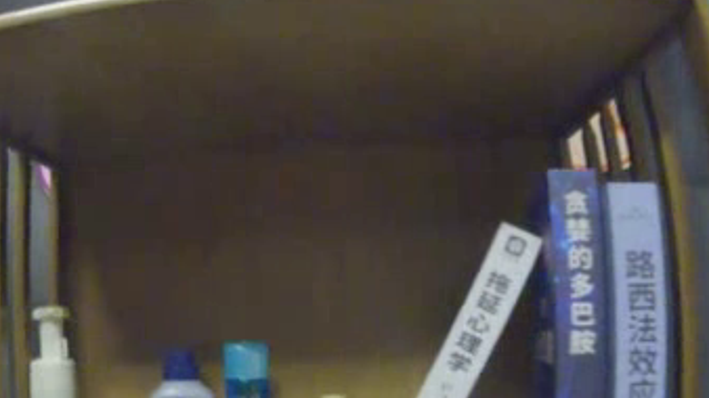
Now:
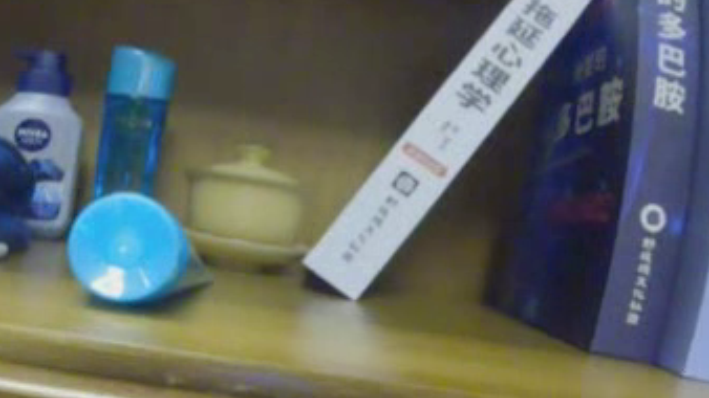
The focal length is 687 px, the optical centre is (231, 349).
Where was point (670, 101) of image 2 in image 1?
[582, 346]
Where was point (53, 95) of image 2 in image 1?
[189, 380]
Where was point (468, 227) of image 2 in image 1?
[506, 397]
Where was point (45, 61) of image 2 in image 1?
[178, 359]
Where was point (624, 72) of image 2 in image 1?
[553, 325]
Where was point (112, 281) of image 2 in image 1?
out of view
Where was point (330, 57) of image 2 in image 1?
[379, 296]
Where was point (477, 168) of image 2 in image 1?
[505, 361]
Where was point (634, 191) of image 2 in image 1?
out of view
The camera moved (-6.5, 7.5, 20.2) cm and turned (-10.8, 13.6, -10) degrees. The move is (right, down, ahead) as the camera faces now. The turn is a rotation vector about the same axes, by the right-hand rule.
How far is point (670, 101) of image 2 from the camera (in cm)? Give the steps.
Same point in image 1: (582, 346)
Lens distortion: too large to triangulate
Depth by eye ≈ 24.4 cm
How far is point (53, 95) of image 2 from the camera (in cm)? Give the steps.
Same point in image 1: (189, 380)
Lens distortion: too large to triangulate
Depth by eye ≈ 39.9 cm
